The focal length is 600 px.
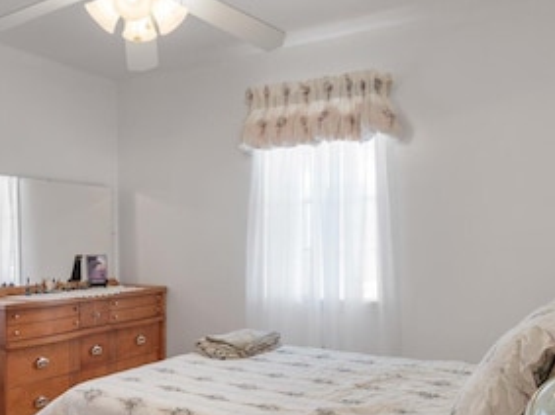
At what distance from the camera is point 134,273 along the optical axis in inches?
194

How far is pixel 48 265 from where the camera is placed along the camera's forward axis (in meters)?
4.28

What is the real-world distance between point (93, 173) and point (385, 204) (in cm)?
238

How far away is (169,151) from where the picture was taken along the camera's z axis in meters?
4.81

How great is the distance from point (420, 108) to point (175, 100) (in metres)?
1.93

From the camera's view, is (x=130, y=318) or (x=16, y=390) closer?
(x=16, y=390)

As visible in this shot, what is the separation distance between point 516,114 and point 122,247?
3.11m

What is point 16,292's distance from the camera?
3974mm

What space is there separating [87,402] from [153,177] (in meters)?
2.79

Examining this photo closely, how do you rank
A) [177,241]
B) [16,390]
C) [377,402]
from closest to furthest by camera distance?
[377,402] → [16,390] → [177,241]

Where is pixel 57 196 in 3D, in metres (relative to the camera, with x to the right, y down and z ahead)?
(-1.66, -0.08, 4.40)

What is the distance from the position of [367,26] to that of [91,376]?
2.98 metres

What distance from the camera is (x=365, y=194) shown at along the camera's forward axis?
4023 mm

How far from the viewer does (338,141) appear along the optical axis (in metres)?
4.06

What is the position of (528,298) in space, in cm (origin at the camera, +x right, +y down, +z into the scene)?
(143, 54, 361)

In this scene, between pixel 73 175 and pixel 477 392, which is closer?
pixel 477 392

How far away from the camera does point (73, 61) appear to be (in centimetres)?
452

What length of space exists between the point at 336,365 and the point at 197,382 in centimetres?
79

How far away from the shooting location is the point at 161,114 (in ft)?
16.0

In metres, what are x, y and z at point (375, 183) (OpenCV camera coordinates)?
(0.61, -0.15, 3.99)

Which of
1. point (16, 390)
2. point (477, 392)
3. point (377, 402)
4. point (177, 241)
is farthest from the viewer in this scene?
point (177, 241)

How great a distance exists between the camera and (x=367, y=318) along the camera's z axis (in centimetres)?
395

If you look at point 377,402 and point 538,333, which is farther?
point 377,402
